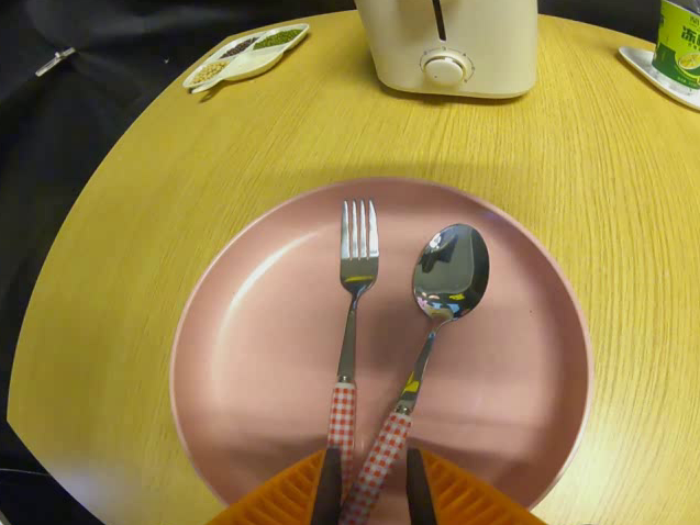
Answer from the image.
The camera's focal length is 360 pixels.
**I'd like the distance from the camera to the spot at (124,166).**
Around 36.9 centimetres

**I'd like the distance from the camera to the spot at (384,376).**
Around 16.3 centimetres

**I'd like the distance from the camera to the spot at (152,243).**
Around 27.3 centimetres

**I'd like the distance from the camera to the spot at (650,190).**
Around 17.4 centimetres

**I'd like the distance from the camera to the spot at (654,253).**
Around 15.6 centimetres

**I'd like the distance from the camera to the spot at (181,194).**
Around 29.1 centimetres

